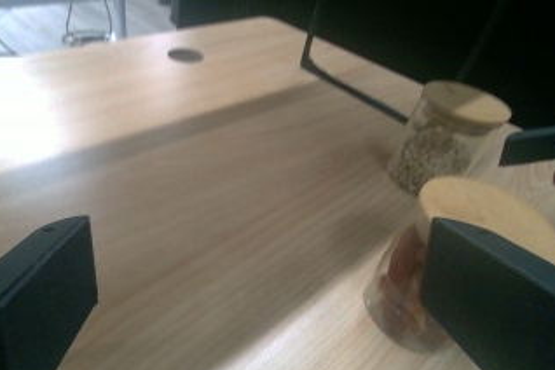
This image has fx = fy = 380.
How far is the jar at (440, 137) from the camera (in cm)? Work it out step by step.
Actual size ≈ 5.8 cm
Edge pixels: (408, 121), (473, 155)
Size in the image = √((473 − 408)² + (155 − 121)²) = 73 px
Depth = focal length × actual size ÷ size in the image = 380 × 5.8 ÷ 73 = 30.2 cm
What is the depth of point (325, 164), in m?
0.355
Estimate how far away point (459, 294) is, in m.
0.070
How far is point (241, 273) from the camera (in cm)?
25.1
